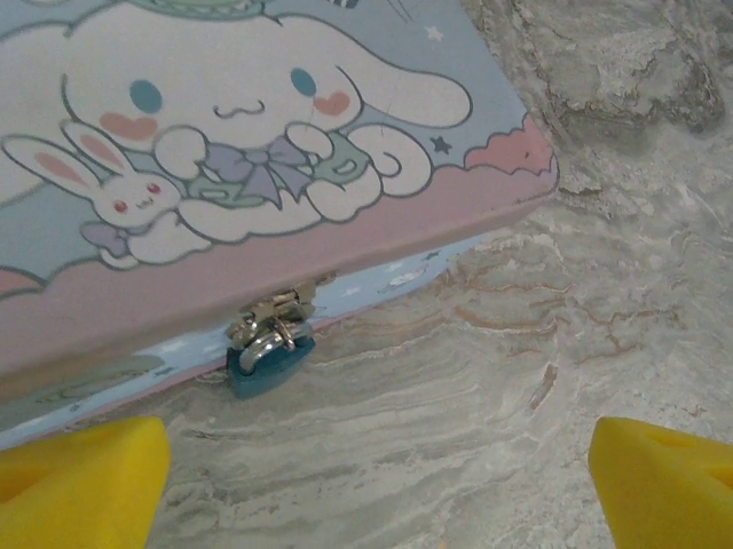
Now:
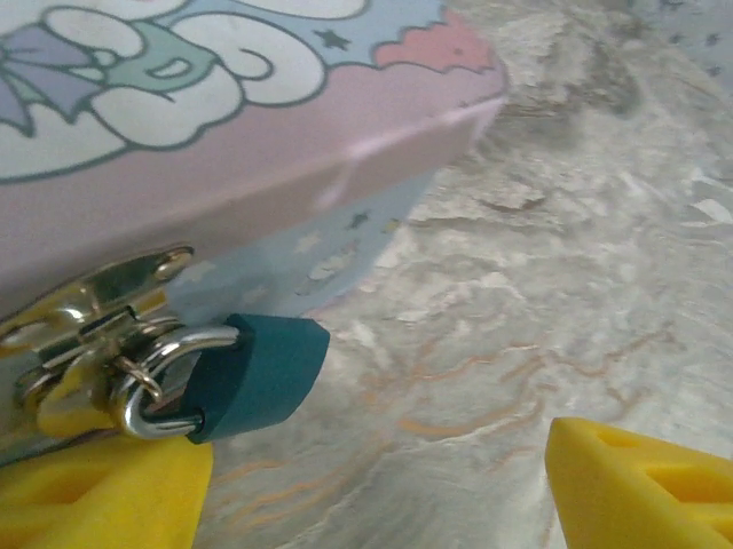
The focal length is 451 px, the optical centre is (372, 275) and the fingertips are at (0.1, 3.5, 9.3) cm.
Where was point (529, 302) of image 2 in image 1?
[566, 261]
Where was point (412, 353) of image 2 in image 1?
[473, 271]
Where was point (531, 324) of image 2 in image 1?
[563, 276]
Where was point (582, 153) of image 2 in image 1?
[647, 161]
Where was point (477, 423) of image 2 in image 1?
[506, 325]
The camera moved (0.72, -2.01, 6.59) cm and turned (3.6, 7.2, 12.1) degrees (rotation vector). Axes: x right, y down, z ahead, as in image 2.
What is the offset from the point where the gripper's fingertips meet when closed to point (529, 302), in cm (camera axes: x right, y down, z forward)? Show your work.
Match in image 1: (566, 261)
Lens distortion: small
Corrected for the turn = (566, 261) rotated by (-3.6, -7.2, -12.1) degrees = (498, 256)
Shift in y = 256 - 302 = -46 px
Pixels from centre = 256 - 275 = -19 px
Depth = (focal length * move down - pixels from centre * move ahead) / shift = (451 * (-2.01) - (-19) * 6.59) / (-46) = (-906.51 - (-125.21)) / (-46) = -781.3 / (-46) = 17.0 cm
Right of the camera = (x - centre x) * depth / focal length = (529 - 372) * 17.0 / 451 = 5.9 cm
Down from the camera = (y - centre y) * depth / focal length = (302 - 275) * 17.0 / 451 = 1.0 cm
Offset = (right, down, depth) - fingertips = (5.9, 1.0, 17.0) - (0.1, 3.5, 9.3) = (5.8, -2.5, 7.7) cm
Between the fingers? no
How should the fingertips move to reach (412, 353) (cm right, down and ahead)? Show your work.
Match in image 1: (473, 271)
Lens distortion: small
Corrected for the turn = (473, 271) rotated by (-3.6, -7.2, -12.1) degrees = (415, 284)
Shift in y = 284 - 353 = -69 px
Pixels from centre = 284 - 275 = 9 px
Depth = (focal length * move down - pixels from centre * move ahead) / shift = (451 * (-2.01) - 9 * 6.59) / (-69) = (-906.51 - 59.31) / (-69) = -965.82 / (-69) = 14.0 cm
Right of the camera = (x - centre x) * depth / focal length = (412 - 372) * 14.0 / 451 = 1.2 cm
Down from the camera = (y - centre y) * depth / focal length = (353 - 275) * 14.0 / 451 = 2.4 cm
Offset = (right, down, depth) - fingertips = (1.2, 2.4, 14.0) - (0.1, 3.5, 9.3) = (1.1, -1.1, 4.7) cm
Between the fingers? no
